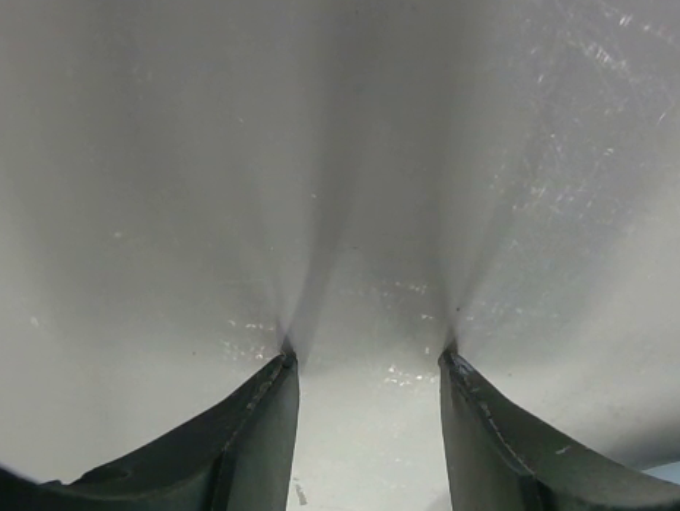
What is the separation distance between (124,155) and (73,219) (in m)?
0.022

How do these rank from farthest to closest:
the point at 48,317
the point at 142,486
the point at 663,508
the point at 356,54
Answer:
the point at 48,317 > the point at 356,54 > the point at 142,486 > the point at 663,508

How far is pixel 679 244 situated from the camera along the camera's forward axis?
118 millimetres

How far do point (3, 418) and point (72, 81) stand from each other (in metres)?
0.122

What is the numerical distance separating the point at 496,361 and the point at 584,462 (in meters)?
0.070

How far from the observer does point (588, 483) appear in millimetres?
65

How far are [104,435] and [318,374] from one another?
78 mm

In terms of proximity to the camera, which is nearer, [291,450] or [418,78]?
[418,78]

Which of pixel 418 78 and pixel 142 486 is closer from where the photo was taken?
pixel 142 486

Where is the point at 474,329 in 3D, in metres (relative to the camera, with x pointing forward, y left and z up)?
(0.138, -0.033, -0.018)

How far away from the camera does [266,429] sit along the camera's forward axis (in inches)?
4.16

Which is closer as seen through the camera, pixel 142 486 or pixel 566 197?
pixel 142 486

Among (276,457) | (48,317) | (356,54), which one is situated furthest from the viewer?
(48,317)

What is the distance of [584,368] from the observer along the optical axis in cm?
14.6

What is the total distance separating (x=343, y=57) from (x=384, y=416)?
0.106 m

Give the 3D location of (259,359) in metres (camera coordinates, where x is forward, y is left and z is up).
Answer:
(0.150, 0.021, -0.028)

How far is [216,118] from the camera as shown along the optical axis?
0.105m

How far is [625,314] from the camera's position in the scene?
0.433ft

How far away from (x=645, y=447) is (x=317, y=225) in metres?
0.130

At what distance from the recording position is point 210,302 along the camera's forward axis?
13.6 cm

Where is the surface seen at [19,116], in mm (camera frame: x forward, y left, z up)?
(107, 58, 25)

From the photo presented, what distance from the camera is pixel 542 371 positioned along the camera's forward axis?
148 millimetres

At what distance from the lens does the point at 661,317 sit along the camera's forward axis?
13.2cm
